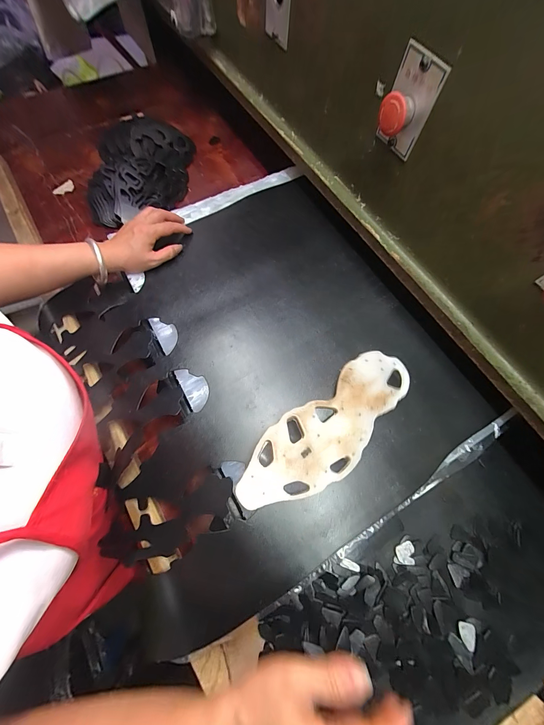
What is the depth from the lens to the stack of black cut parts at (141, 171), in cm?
57.5
